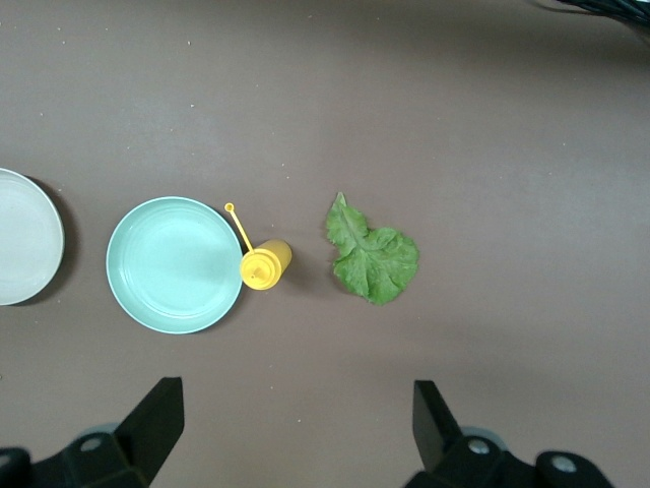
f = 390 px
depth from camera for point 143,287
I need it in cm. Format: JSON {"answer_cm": 58}
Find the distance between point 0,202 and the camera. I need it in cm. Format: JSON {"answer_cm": 56}
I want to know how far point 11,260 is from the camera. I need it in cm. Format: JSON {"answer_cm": 57}
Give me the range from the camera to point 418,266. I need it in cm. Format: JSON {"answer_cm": 59}
